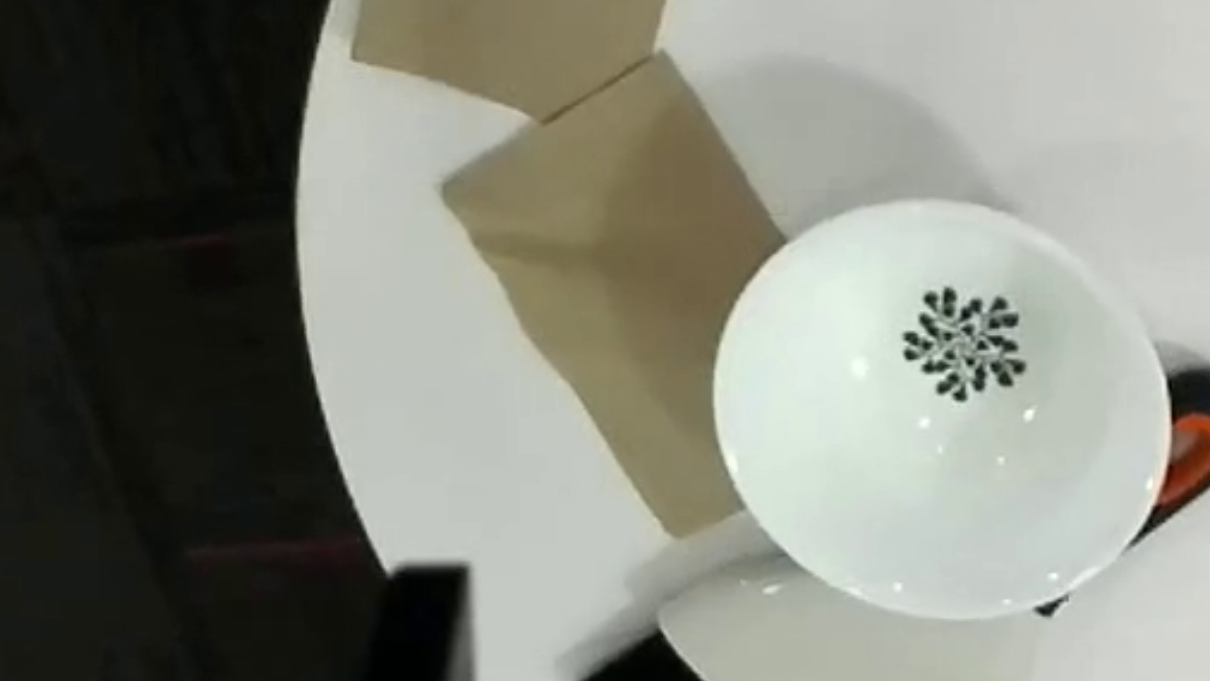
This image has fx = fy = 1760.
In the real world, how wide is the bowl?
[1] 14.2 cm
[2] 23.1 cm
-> 1
